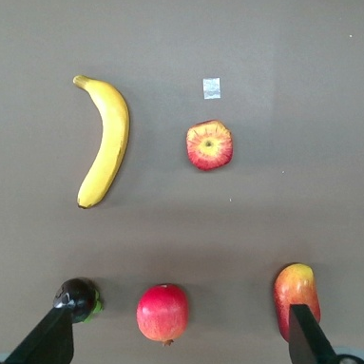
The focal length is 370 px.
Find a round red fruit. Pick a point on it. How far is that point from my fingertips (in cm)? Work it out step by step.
Where the fingertips would meet: at (183, 314), depth ~ 16.4 cm
Round red fruit: at (163, 312), depth ~ 51.3 cm
Forward = object depth - fingertip depth = 51.3 - 16.4 = 34.9 cm
Right of the fingertips ~ -5.0 cm
Down from the fingertips ~ 12.9 cm
Straight-line distance = sqrt(forward**2 + right**2 + down**2) = sqrt(34.9**2 + (-5.0)**2 + 12.9**2) = 37.5 cm
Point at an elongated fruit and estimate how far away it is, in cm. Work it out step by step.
Location: (297, 296)
Edges: (274, 305), (317, 297)
Span in the image = sqrt((317 - 274)**2 + (305 - 297)**2) = 44 px
Real span ~ 6.3 cm
Distance = focal length * real span / span in the image = 370 * 6.3 / 44 = 53.0 cm
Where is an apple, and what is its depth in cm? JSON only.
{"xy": [210, 145], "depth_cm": 49.1}
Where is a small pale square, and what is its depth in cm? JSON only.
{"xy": [212, 88], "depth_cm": 54.0}
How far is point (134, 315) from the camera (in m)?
0.58
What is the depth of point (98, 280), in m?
0.57
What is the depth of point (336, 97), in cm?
54.2
